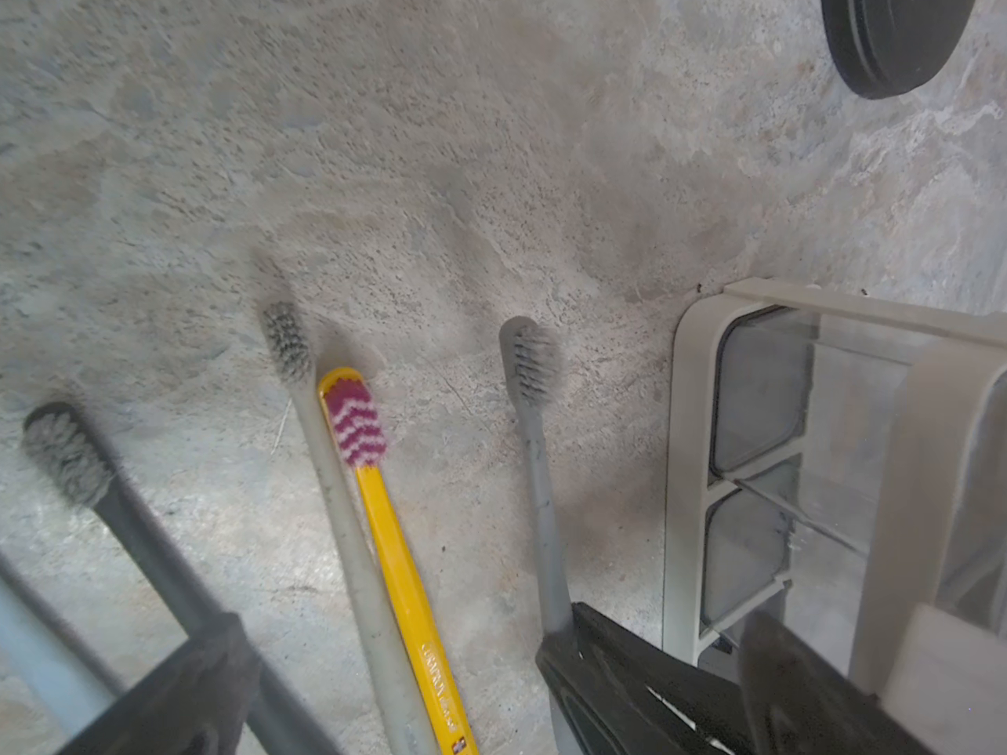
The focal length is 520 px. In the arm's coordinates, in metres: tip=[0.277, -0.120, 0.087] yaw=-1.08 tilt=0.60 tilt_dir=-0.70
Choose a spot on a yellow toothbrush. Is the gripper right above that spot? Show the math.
Yellow toothbrush: at (348, 406)
Going straight down, the gripper lands at: (369, 464)
Offset right in the image ≈ -0.008 m
Offset up in the image ≈ 0.023 m
Image right, in the arm's axes = (cos(yaw), sin(yaw)) = (cos(-1.08), sin(-1.08)) = (0.471, -0.882)
Image up, in the arm's axes = (-sin(yaw), cos(yaw)) = (0.882, 0.471)
Move = offset right × image right + offset up × image up = -0.008 × (0.471, -0.882) + 0.023 × (0.882, 0.471) = (0.017, 0.018) m
New position = tip + move = (0.277, -0.120) + (0.017, 0.018) = (0.294, -0.102) m
Length of the move = √(0.017² + 0.018²) = 0.025 m
Lined up (within 0.02 m)? 0.025 ≥ 0.02, so no
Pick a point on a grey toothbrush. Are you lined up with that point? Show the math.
Grey toothbrush: at (530, 353)
Going straight down, the gripper lands at: (369, 464)
Offset right in the image ≈ 0.059 m
Offset up in the image ≈ 0.021 m
Image right, in the arm's axes = (cos(yaw), sin(yaw)) = (cos(-1.08), sin(-1.08)) = (0.471, -0.882)
Image up, in the arm's axes = (-sin(yaw), cos(yaw)) = (0.882, 0.471)
Move = offset right × image right + offset up × image up = 0.059 × (0.471, -0.882) + 0.021 × (0.882, 0.471) = (0.046, -0.042) m
New position = tip + move = (0.277, -0.120) + (0.046, -0.042) = (0.323, -0.162) m
Length of the move = √(0.046² + (-0.042)²) = 0.062 m
Lined up (within 0.02 m)? 0.062 ≥ 0.02, so no
